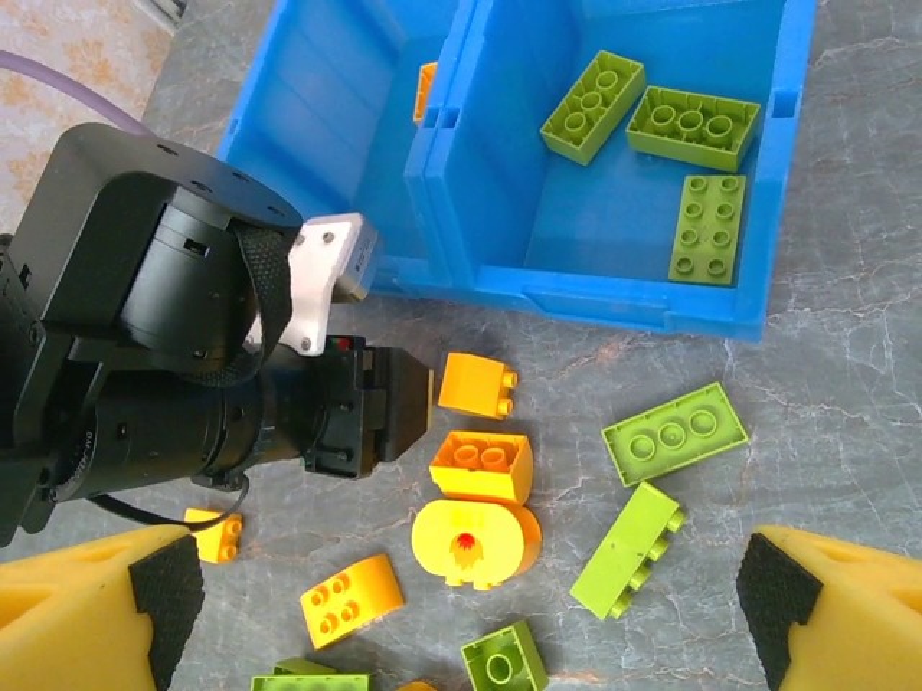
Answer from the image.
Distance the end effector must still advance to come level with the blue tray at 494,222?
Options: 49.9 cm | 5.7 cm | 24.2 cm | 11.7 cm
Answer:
24.2 cm
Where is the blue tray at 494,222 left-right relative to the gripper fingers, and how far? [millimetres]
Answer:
Right: 15 mm.
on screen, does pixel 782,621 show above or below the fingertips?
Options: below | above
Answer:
below
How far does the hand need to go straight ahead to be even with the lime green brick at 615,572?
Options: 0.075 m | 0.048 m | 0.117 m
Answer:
0.117 m
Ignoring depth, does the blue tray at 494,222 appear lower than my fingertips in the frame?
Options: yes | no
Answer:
no
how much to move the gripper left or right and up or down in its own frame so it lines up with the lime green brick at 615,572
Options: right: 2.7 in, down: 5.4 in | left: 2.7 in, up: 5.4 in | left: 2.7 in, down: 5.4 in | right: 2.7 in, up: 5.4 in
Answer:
right: 2.7 in, down: 5.4 in
